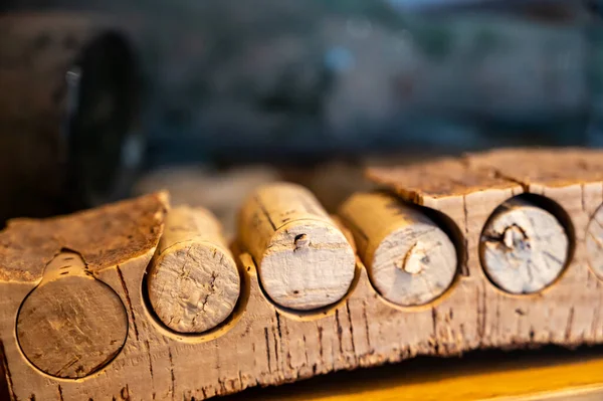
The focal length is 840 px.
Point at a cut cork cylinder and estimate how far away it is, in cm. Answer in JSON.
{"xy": [295, 247], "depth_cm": 21.4}
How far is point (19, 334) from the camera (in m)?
0.207
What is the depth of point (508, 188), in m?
0.225
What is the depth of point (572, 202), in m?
0.228
